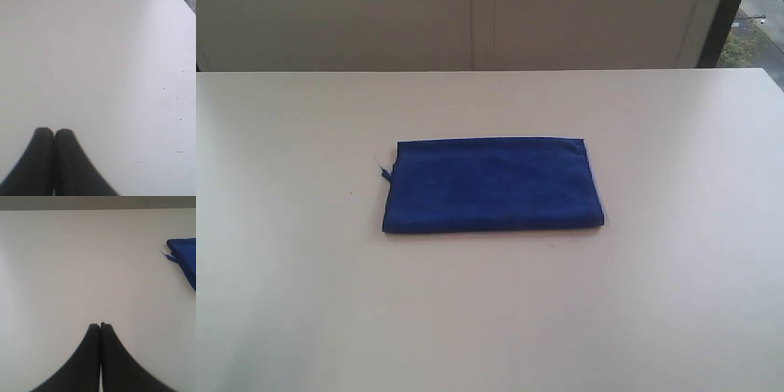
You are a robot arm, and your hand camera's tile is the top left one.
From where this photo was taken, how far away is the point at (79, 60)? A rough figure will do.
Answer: 44 cm
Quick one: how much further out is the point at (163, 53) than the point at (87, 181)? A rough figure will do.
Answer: 39 cm
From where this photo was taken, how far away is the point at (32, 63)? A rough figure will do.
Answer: 42 cm
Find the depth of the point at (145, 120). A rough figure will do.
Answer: 37 cm
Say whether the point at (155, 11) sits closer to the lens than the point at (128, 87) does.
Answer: no
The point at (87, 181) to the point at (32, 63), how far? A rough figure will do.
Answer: 35 cm
